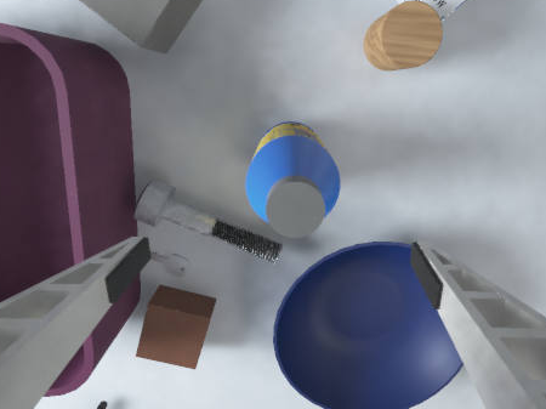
- How far must the jaws travel forward to reach the level of the bin @ x=40, y=179 (millimeters)? Roughly is fine.
- About 161 millimeters
- If you want to line up with the cylinder @ x=404, y=37, is it a left or a right move?
- Right
- which direction should the robot hand go, and how much, to face the bottle @ x=293, y=193 straight on
Use millimeters. Roughly is fine.
- Right by 4 millimeters, up by 12 millimeters
